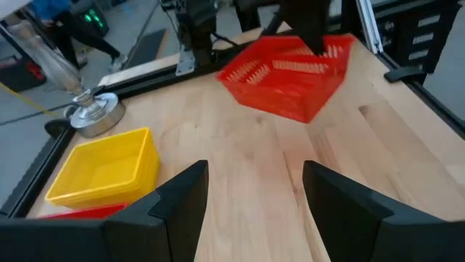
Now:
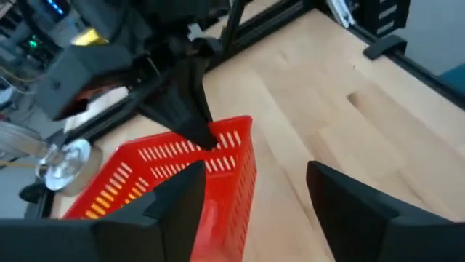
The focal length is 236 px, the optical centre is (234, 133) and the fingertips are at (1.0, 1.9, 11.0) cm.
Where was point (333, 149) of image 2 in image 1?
[334, 147]
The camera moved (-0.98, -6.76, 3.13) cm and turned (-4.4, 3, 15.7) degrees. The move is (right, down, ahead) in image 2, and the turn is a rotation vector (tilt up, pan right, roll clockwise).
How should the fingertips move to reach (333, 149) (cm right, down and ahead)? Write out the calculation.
Same point in image 1: (334, 147)
Lens distortion: small
Corrected for the turn = (334, 147) rotated by (4.4, -3, -15.7) degrees = (318, 104)
Shift in y = 104 - 149 = -45 px
Pixels from centre = 104 - 133 = -29 px
Depth = (focal length * move down - pixels from centre * move ahead) / shift = (236 * (-6.76) - (-29) * 3.13) / (-45) = (-1595.36 - (-90.77)) / (-45) = -1504.59 / (-45) = 33.4 cm
Right of the camera = (x - centre x) * depth / focal length = (333 - 234) * 33.4 / 236 = 14.0 cm
Down from the camera = (y - centre y) * depth / focal length = (149 - 133) * 33.4 / 236 = 2.3 cm
Offset = (right, down, depth) - fingertips = (14.0, 2.3, 33.4) - (1.0, 1.9, 11.0) = (13.0, 0.4, 22.4) cm
Between the fingers? no
